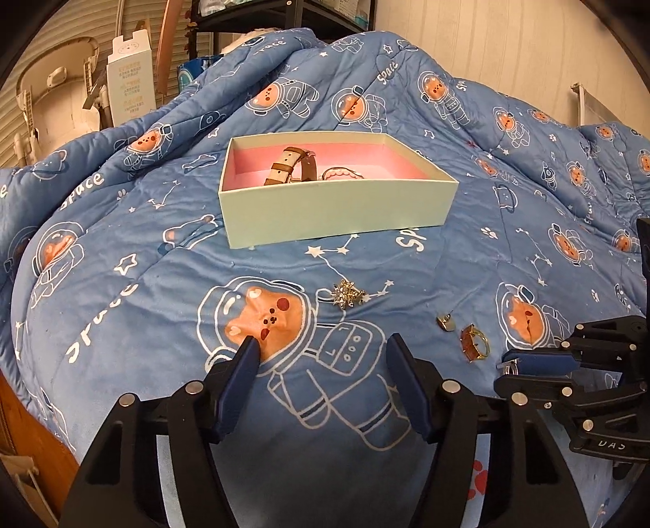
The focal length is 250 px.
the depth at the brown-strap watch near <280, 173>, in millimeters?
176
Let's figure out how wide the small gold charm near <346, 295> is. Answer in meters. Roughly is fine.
0.02
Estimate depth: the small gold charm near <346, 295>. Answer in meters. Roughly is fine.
0.15
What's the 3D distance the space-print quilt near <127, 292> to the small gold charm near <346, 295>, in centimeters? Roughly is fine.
15
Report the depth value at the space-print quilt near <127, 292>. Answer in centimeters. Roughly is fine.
13
